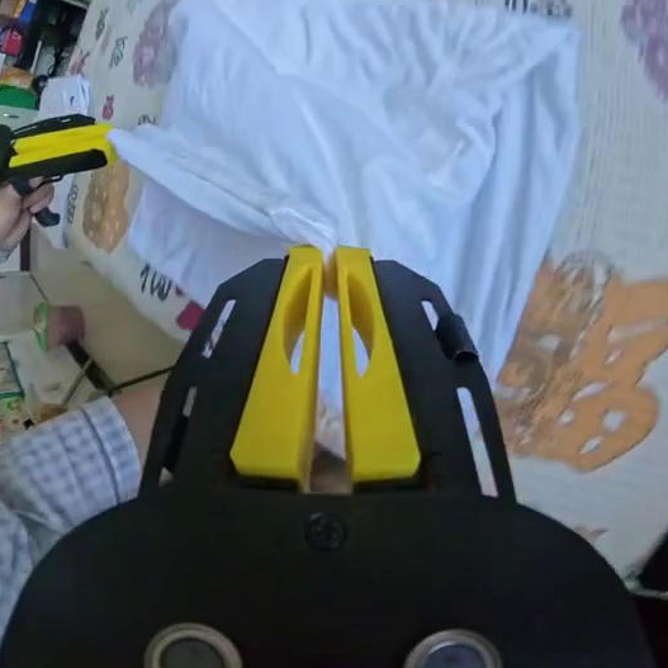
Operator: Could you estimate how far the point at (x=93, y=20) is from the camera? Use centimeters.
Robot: 50.9 cm.
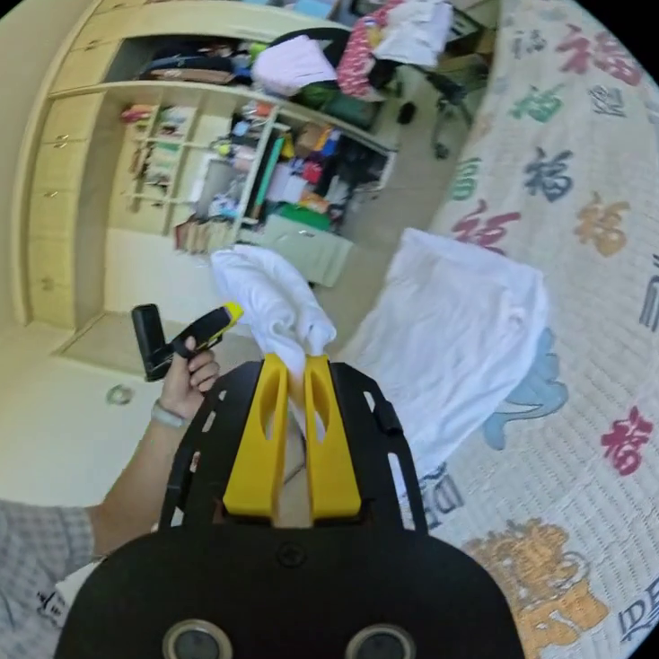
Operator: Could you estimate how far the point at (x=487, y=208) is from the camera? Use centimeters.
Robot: 24.4 cm.
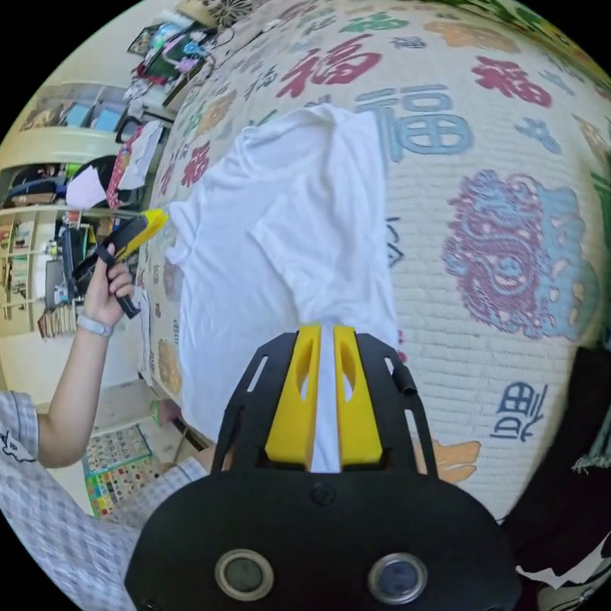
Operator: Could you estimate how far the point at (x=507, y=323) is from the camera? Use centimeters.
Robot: 13.9 cm.
